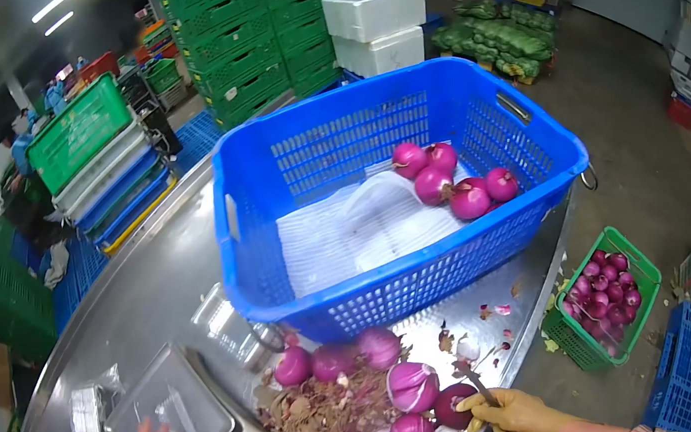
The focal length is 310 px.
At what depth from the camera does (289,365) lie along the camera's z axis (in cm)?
51.1

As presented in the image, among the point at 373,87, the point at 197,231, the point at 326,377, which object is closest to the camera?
the point at 326,377

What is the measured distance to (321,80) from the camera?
95.29 inches

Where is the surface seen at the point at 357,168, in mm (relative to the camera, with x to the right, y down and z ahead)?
(29, -118, 765)

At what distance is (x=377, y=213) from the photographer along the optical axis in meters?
0.738

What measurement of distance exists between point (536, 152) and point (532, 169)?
4.2 cm

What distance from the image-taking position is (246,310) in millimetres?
335

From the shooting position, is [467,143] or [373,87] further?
[467,143]

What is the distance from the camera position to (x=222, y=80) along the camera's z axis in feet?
5.930

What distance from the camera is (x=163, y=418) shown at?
0.427 metres

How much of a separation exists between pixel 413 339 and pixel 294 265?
303mm

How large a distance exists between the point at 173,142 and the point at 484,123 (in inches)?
95.36

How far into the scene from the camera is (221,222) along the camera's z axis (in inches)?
17.15

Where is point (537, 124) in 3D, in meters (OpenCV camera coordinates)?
(0.355, -0.176, 0.474)

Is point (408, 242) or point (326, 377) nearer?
point (326, 377)

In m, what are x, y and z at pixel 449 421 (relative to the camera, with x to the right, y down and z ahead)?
(0.169, 0.349, 0.413)

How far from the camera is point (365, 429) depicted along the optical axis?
17.36 inches

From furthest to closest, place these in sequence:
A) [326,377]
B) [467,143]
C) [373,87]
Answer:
[467,143], [373,87], [326,377]

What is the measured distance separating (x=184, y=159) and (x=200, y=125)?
0.539 metres

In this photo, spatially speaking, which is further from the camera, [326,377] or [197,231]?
[197,231]

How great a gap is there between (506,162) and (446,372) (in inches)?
18.38

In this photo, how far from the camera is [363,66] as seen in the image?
2.057 meters

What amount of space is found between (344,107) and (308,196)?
0.248 m
